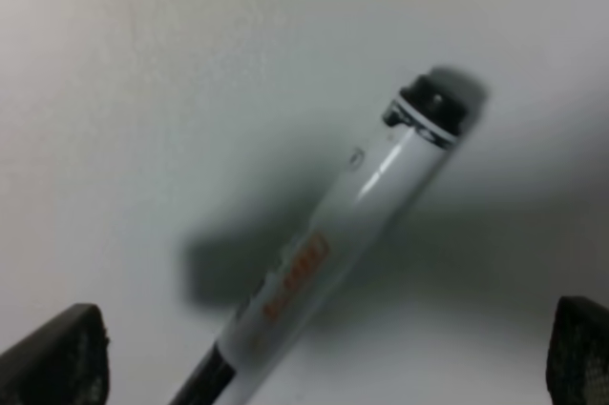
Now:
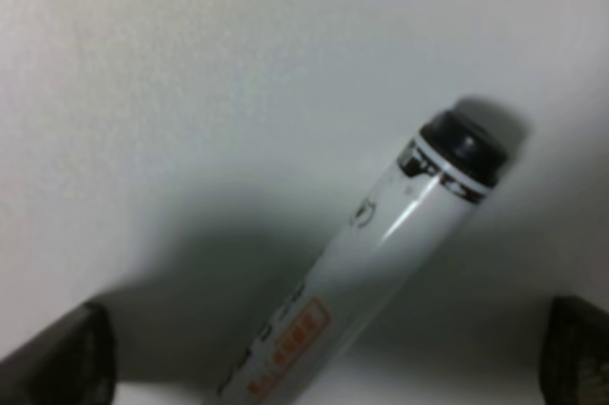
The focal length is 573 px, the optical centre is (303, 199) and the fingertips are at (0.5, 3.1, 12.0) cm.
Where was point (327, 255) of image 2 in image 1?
[328, 197]
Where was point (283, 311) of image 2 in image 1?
[291, 245]
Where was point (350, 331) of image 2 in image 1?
[346, 260]
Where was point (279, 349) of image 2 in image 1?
[288, 275]
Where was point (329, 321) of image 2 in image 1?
[328, 251]
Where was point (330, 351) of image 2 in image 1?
[330, 277]
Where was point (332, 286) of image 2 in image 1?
[331, 219]
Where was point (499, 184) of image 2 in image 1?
[464, 136]
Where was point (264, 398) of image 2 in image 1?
[275, 319]
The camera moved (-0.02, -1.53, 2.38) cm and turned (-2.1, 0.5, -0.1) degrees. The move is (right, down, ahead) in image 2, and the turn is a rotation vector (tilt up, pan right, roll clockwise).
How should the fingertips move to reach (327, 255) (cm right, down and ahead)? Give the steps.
In image 1: (328, 197)
Lens distortion: small
Without the rotation = (328, 197) rotated by (2.1, -0.5, 0.1) degrees = (323, 176)
Disparity in y = 176 - 255 = -79 px
Pixels from centre = 176 - 199 = -23 px
Depth = (focal length * move down - pixels from centre * move ahead) / disparity = (573 * (-1.53) - (-23) * 2.38) / (-79) = (-876.69 - (-54.74)) / (-79) = -821.95 / (-79) = 10.4 cm
Right of the camera = (x - centre x) * depth / focal length = (327 - 303) * 10.4 / 573 = 0.4 cm
Down from the camera = (y - centre y) * depth / focal length = (255 - 199) * 10.4 / 573 = 1.0 cm
From the fingertips = (right, down, depth) - fingertips = (0.4, 1.0, 10.4) - (0.5, 3.1, 12.0) = (-0.1, -2.1, -1.6) cm
Would the fingertips close on that exact spot? no
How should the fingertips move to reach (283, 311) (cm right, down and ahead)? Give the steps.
In image 1: (291, 245)
Lens distortion: small
Without the rotation = (291, 245) rotated by (2.1, -0.5, 0.1) degrees = (286, 224)
Disparity in y = 224 - 311 = -87 px
Pixels from centre = 224 - 199 = 25 px
Depth = (focal length * move down - pixels from centre * move ahead) / disparity = (573 * (-1.53) - 25 * 2.38) / (-87) = (-876.69 - 59.5) / (-87) = -936.19 / (-87) = 10.8 cm
Right of the camera = (x - centre x) * depth / focal length = (283 - 303) * 10.8 / 573 = -0.4 cm
Down from the camera = (y - centre y) * depth / focal length = (311 - 199) * 10.8 / 573 = 2.1 cm
From the fingertips = (right, down, depth) - fingertips = (-0.4, 2.1, 10.8) - (0.5, 3.1, 12.0) = (-0.9, -1.0, -1.2) cm
Would the fingertips close on that exact spot? maybe
